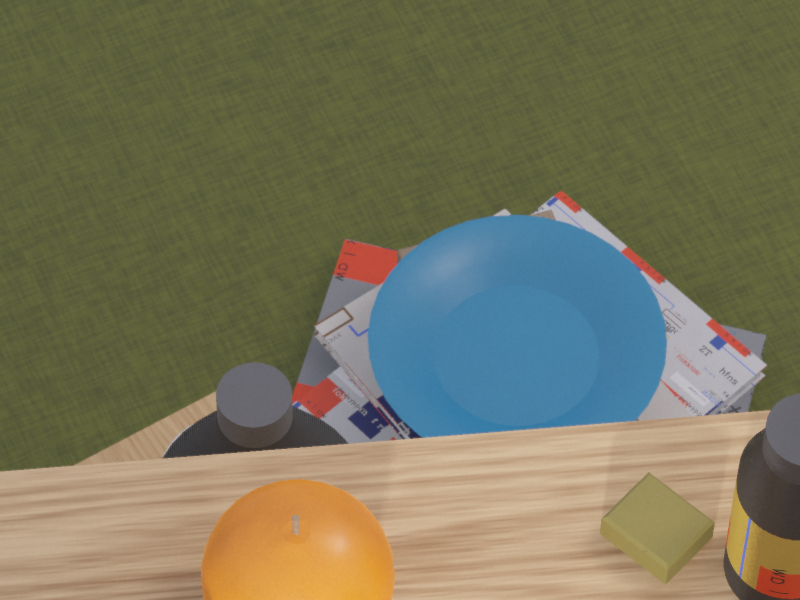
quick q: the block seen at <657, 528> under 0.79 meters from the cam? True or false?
false
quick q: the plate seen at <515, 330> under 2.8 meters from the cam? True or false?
true
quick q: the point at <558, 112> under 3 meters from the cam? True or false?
true
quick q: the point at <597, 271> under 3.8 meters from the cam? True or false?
true
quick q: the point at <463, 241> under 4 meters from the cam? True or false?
true
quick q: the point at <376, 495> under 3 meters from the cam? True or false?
true
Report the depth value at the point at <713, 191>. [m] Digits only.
1.88
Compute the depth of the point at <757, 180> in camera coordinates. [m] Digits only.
1.89
